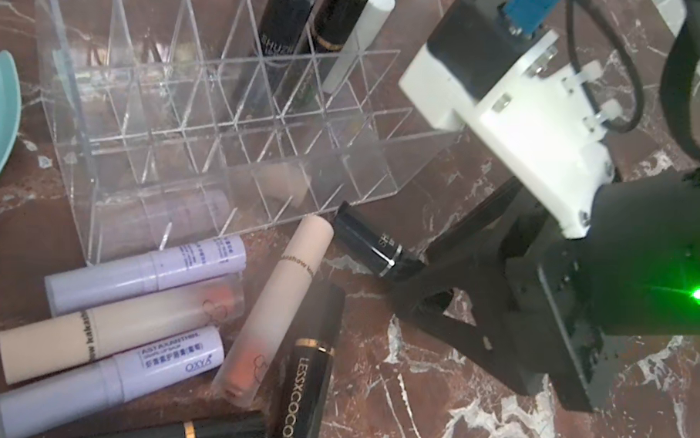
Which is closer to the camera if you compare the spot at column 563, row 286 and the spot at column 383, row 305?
the spot at column 563, row 286
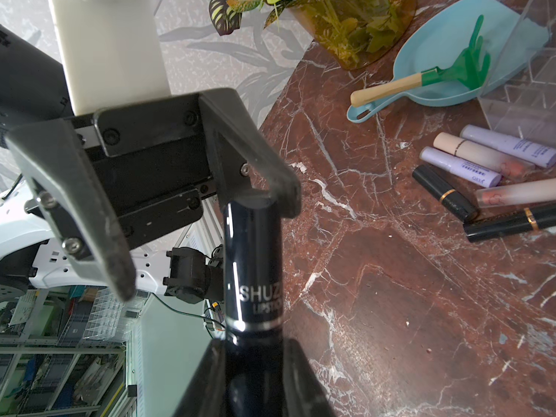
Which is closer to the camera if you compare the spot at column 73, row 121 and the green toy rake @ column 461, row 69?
the spot at column 73, row 121
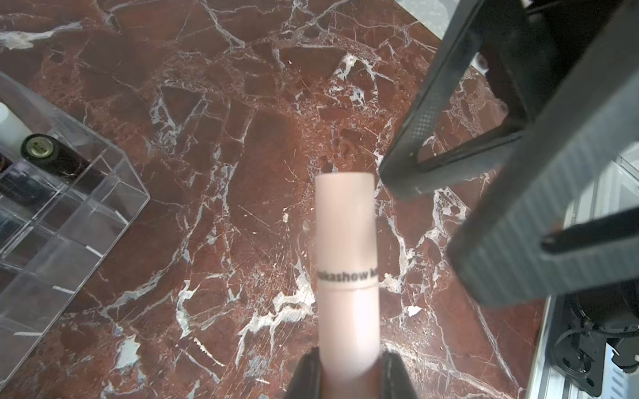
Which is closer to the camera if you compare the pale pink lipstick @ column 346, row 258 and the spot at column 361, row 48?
the pale pink lipstick @ column 346, row 258
